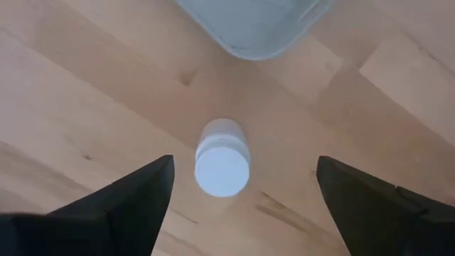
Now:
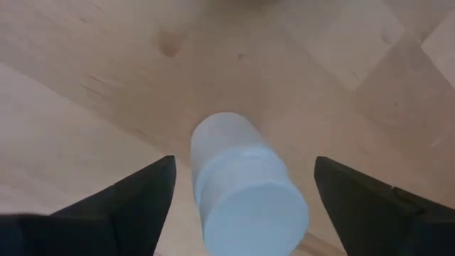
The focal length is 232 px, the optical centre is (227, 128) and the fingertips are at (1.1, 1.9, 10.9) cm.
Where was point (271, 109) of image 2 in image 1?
[254, 117]
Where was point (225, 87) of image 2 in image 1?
[223, 102]
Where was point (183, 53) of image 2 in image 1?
[194, 82]
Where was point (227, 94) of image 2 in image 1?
[224, 107]
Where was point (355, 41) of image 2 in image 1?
[307, 71]
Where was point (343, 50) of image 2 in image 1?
[299, 77]
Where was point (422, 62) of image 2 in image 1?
[362, 82]
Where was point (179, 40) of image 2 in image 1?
[193, 74]
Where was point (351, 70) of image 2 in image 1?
[307, 90]
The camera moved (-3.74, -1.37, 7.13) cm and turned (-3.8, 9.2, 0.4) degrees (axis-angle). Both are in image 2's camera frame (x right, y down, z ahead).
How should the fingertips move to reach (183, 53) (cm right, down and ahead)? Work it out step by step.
Match in image 1: (194, 82)
Lens distortion: small
Corrected for the turn = (194, 82) rotated by (3.8, -9.2, -0.4) degrees = (153, 64)
Disparity in x = 153 - 183 = -30 px
Pixels from centre = 153 - 227 = -74 px
Depth = (focal length · move right - pixels from centre · move ahead) / disparity = (232 · (-3.74) - (-74) · 7.13) / (-30) = (-867.68 - (-527.62)) / (-30) = -340.06 / (-30) = 11.3 cm
Right of the camera = (x - centre x) · depth / focal length = (183 - 227) · 11.3 / 232 = -2.1 cm
Down from the camera = (y - centre y) · depth / focal length = (53 - 128) · 11.3 / 232 = -3.7 cm
From the fingertips = (right, down, depth) - fingertips = (-2.1, -3.7, 11.3) - (1.1, 1.9, 10.9) = (-3.2, -5.6, 0.4) cm
If I closed now, would that point be between the fingertips? no
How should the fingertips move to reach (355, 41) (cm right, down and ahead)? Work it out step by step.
Match in image 1: (307, 71)
Lens distortion: small
Corrected for the turn = (307, 71) rotated by (3.8, -9.2, -0.4) degrees = (268, 57)
Disparity in x = 268 - 355 = -87 px
Pixels from centre = 268 - 227 = 41 px
Depth = (focal length · move right - pixels from centre · move ahead) / disparity = (232 · (-3.74) - 41 · 7.13) / (-87) = (-867.68 - 292.33) / (-87) = -1160.01 / (-87) = 13.3 cm
Right of the camera = (x - centre x) · depth / focal length = (355 - 227) · 13.3 / 232 = 7.3 cm
Down from the camera = (y - centre y) · depth / focal length = (41 - 128) · 13.3 / 232 = -5.0 cm
From the fingertips = (right, down, depth) - fingertips = (7.3, -5.0, 13.3) - (1.1, 1.9, 10.9) = (6.2, -6.9, 2.4) cm
If I closed now, would that point be between the fingertips? no
